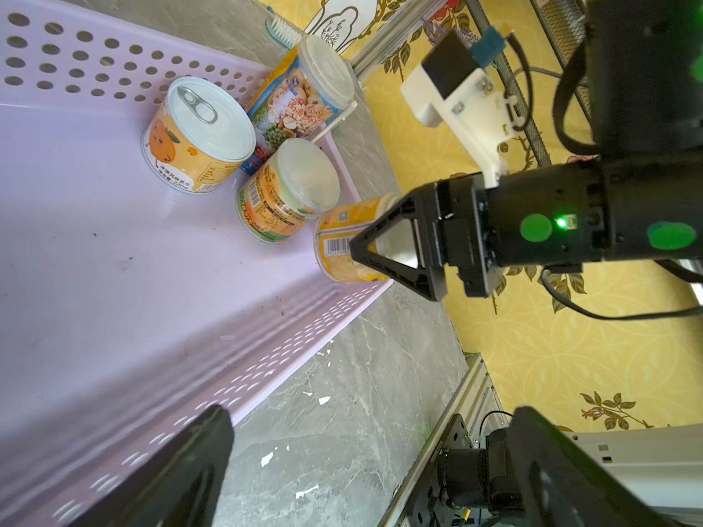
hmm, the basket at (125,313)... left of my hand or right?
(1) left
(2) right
(1)
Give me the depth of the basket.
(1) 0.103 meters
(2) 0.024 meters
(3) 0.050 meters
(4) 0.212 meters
(4)
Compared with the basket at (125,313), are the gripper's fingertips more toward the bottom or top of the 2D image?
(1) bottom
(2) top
(1)
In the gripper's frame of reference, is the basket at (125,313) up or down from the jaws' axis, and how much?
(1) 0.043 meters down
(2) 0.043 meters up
(1)
